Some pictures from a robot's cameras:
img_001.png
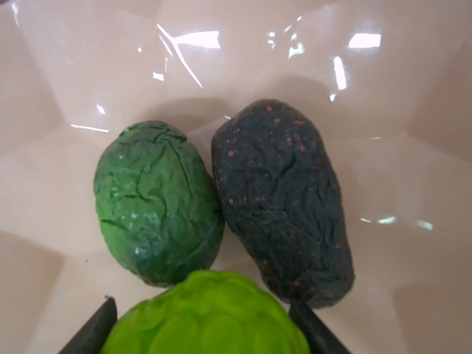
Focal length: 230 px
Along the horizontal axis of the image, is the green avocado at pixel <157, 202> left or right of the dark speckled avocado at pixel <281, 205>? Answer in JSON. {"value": "left"}
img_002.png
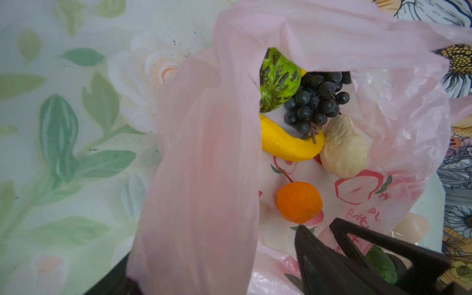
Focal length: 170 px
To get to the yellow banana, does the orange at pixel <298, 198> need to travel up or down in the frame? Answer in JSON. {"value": "up"}
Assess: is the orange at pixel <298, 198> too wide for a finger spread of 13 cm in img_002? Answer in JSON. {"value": false}
